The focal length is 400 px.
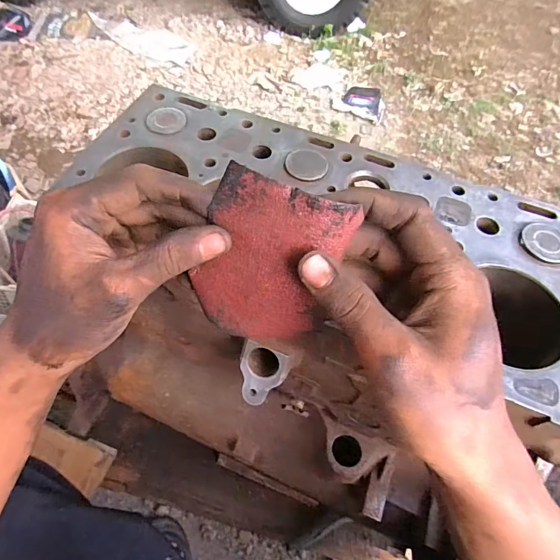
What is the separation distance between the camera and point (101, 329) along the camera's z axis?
0.195m

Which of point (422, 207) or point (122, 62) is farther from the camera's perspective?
point (122, 62)

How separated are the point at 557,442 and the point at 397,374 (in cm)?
19.1

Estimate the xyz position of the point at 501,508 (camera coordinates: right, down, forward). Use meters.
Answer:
(0.098, 0.102, 0.186)

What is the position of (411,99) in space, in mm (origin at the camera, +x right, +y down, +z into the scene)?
(679, -936, 2082)

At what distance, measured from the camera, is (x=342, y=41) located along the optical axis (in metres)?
2.333

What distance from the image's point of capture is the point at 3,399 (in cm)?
19.5

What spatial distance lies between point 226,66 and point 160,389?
2.180 metres

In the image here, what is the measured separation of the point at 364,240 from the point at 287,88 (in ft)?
7.020

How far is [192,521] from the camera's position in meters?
0.624

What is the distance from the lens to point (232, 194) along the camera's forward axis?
19.6 cm

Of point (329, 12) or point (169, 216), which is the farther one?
point (329, 12)

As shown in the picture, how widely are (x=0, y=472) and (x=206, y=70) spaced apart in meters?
2.384

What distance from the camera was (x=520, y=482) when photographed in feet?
0.619

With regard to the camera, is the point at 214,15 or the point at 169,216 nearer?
the point at 169,216

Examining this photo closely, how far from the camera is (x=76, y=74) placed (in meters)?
2.122

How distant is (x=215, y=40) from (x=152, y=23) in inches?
15.75

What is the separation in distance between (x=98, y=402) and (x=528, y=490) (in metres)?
0.535

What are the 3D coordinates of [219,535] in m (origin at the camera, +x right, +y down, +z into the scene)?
(-0.094, 0.394, 0.618)

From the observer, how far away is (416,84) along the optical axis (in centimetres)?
213.3

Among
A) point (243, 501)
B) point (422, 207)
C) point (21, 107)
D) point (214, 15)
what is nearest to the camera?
point (422, 207)

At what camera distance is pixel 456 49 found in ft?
7.634

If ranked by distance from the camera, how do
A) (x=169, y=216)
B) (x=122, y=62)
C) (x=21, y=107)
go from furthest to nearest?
(x=122, y=62), (x=21, y=107), (x=169, y=216)
